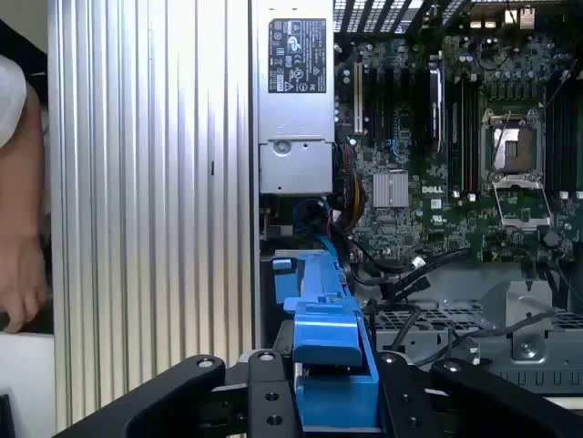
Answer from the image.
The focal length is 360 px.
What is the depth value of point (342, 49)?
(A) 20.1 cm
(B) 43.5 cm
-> (B) 43.5 cm
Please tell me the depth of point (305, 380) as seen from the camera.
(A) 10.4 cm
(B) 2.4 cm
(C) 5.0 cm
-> (A) 10.4 cm
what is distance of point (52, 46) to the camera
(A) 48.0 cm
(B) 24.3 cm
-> (A) 48.0 cm
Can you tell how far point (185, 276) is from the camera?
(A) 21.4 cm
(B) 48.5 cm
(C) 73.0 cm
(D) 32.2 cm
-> (B) 48.5 cm
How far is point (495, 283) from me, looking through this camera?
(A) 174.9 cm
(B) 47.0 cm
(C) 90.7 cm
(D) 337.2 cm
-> (B) 47.0 cm
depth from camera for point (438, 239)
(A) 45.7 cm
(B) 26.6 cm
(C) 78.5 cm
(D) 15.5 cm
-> (A) 45.7 cm
